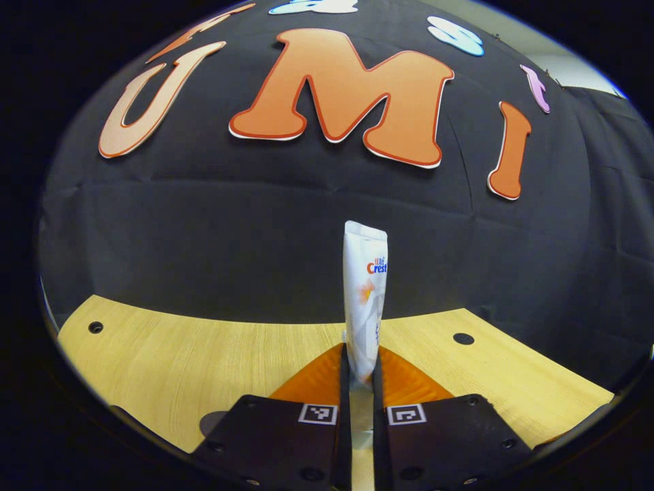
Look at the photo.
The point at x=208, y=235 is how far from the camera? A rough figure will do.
0.34 metres
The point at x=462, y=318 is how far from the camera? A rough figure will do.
0.51 metres
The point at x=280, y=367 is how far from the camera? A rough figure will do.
0.33 metres
